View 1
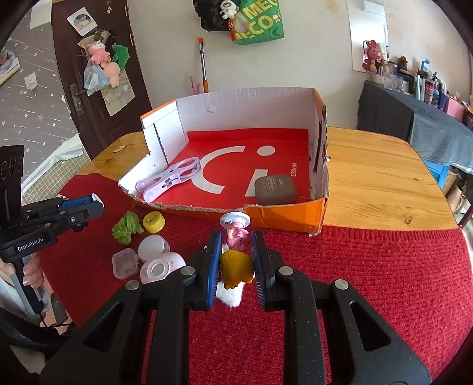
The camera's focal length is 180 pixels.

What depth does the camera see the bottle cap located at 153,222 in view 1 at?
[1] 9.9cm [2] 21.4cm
2
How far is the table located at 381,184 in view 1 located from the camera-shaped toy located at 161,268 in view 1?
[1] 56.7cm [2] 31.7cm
2
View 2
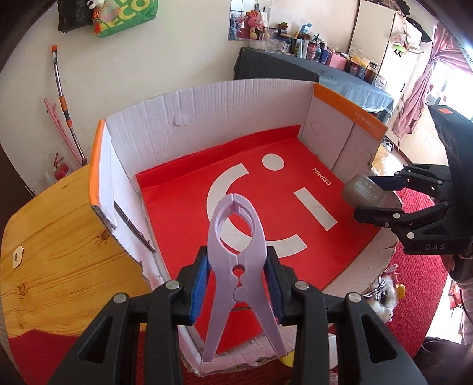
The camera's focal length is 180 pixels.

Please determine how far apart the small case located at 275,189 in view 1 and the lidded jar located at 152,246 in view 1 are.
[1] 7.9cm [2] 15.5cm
2
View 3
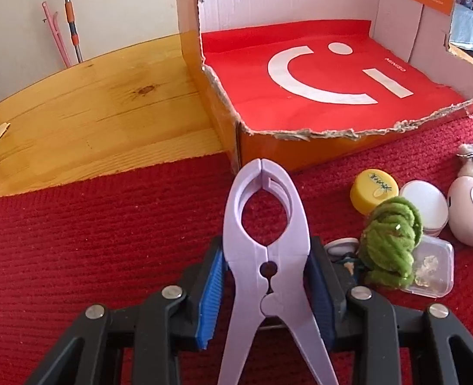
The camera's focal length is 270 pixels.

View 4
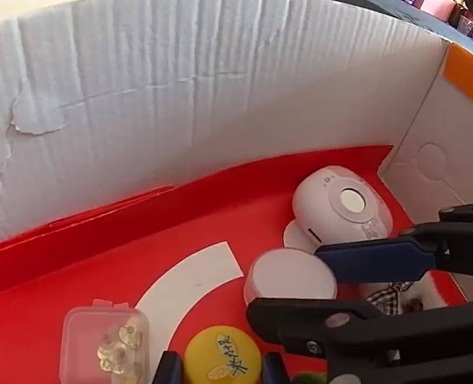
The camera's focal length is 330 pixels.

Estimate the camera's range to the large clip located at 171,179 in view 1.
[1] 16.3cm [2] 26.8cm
2
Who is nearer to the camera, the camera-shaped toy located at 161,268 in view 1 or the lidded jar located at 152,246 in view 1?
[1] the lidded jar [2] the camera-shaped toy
2
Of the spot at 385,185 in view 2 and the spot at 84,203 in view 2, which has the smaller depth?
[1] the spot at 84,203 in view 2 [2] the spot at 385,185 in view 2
2
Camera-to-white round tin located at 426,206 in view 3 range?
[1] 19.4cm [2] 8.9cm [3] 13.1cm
3
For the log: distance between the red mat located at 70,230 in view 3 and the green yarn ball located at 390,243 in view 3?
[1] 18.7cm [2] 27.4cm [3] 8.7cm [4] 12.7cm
1
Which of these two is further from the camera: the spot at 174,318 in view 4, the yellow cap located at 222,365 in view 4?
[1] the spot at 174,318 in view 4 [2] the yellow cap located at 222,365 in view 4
1
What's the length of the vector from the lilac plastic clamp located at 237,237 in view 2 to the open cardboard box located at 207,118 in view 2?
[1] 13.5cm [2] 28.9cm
1
